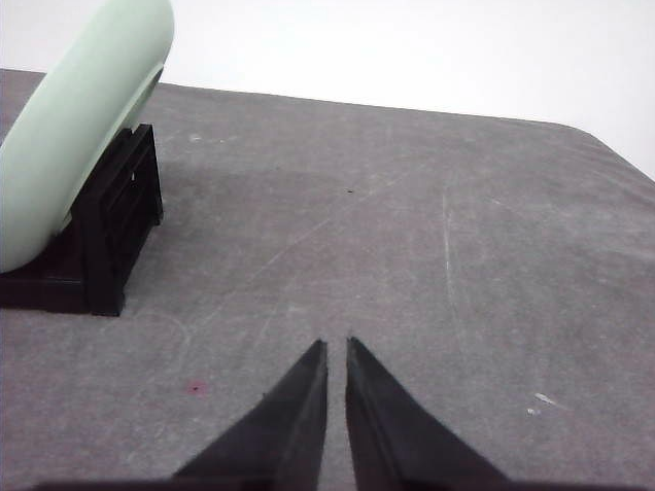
Tell me the distance between the camera and the green plate. Use cm. (Use "unknown" if it's out of view.) -> 20.6 centimeters
Is pixel 130,18 at less than 50 centimeters from the camera? -> yes
